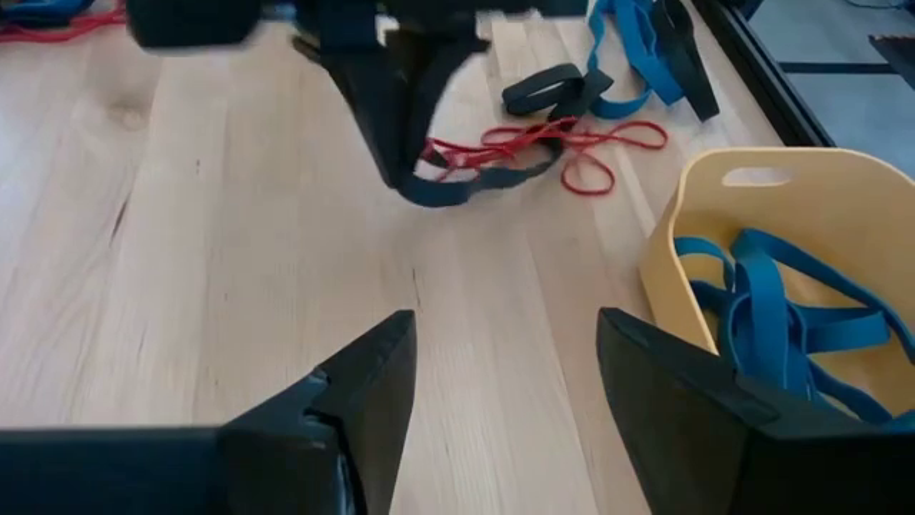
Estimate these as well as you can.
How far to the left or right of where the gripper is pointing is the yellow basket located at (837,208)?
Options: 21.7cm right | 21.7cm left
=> 21.7cm right
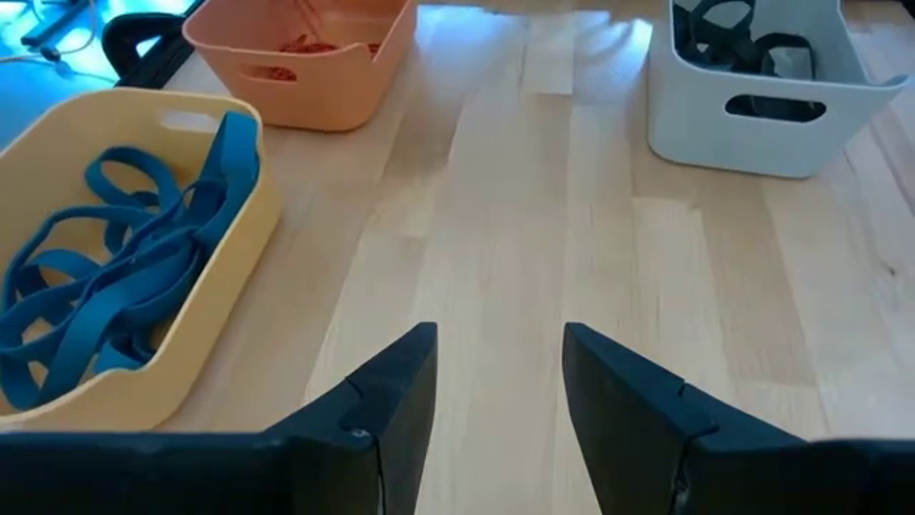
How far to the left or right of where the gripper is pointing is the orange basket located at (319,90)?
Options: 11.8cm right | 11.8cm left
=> 11.8cm left
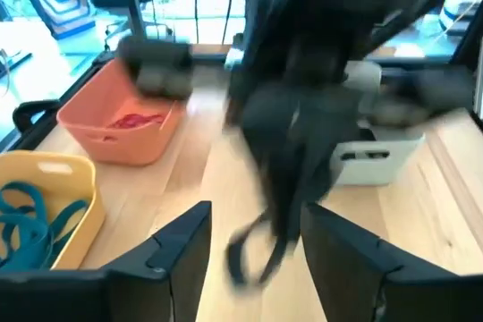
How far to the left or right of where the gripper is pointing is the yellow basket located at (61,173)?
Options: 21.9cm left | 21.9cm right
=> 21.9cm left
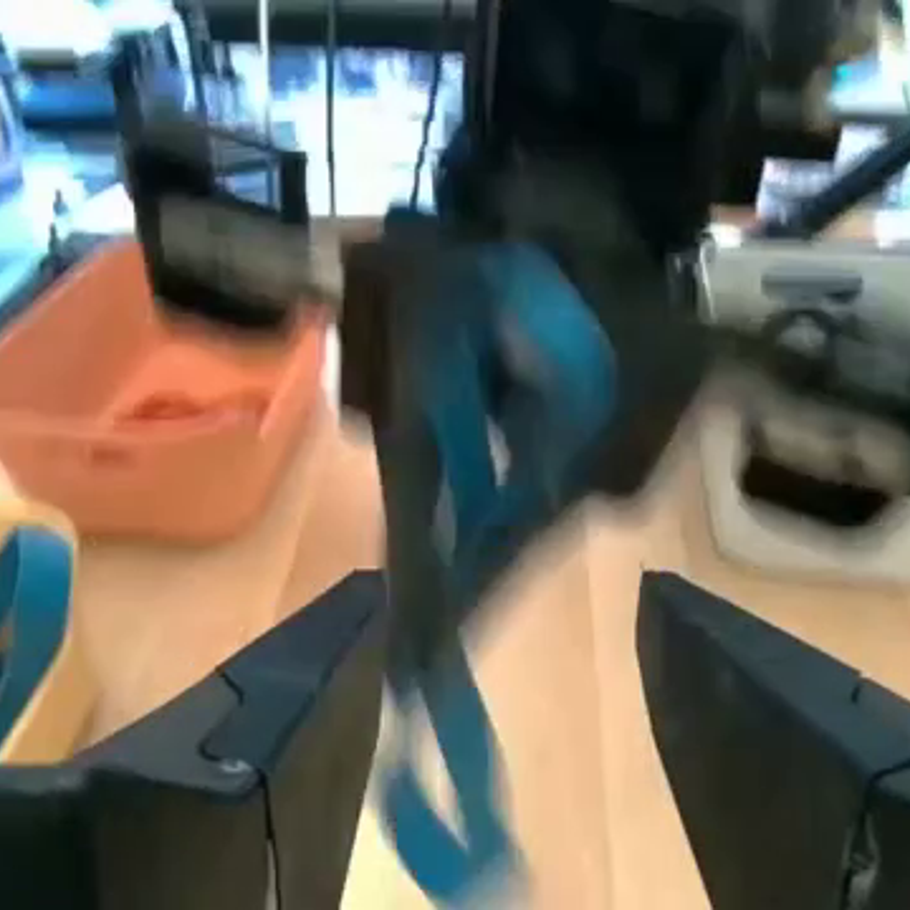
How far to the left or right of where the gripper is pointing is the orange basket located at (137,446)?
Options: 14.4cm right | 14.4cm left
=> 14.4cm left
